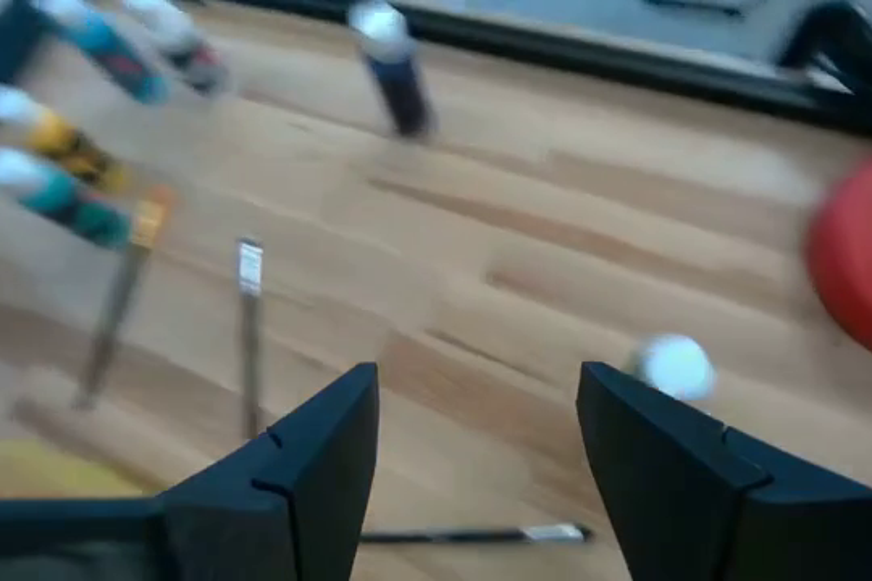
The Euclidean distance from the gripper fingertips to the larger yellowish bottle at pixel (0, 102) is 0.437 m.
The Euclidean distance from the gripper fingertips to the white cap at pixel (675, 368) is 0.150 m.
